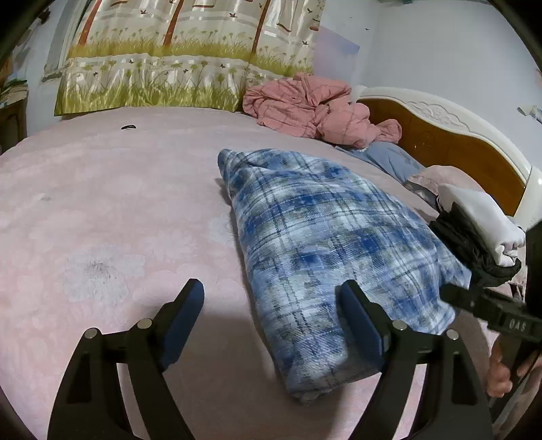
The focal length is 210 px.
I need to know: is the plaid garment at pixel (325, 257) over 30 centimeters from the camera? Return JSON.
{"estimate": false}
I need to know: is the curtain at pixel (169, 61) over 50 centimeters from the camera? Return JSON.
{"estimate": true}
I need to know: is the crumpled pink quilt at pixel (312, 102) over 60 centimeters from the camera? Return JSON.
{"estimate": true}
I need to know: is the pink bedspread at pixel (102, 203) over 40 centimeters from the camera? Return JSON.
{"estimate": false}
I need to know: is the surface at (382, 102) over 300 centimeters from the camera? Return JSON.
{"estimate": false}
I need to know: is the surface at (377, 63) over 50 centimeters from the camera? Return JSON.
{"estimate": true}
